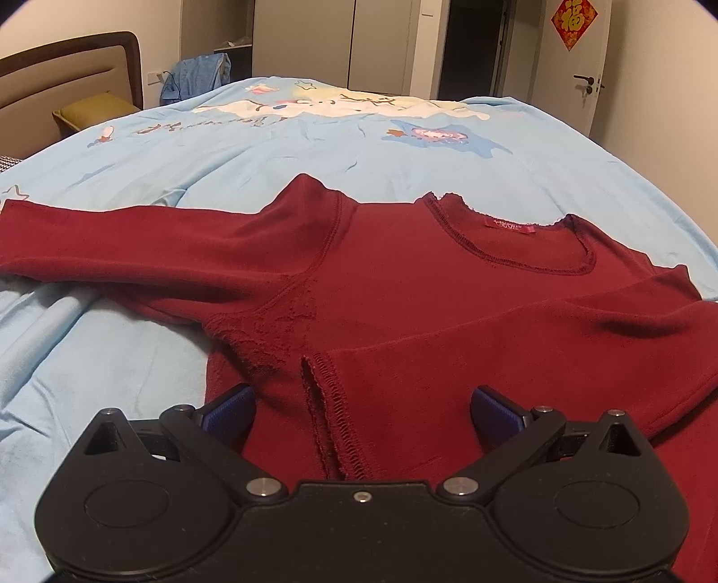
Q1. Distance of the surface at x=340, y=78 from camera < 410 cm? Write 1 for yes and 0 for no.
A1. 1

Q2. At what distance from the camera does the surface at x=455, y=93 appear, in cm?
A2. 334.7

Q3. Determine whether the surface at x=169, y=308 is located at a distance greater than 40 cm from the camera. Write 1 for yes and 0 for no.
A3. 0

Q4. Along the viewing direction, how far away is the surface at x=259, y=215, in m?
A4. 0.260

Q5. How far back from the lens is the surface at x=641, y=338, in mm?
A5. 186

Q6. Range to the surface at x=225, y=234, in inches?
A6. 9.6

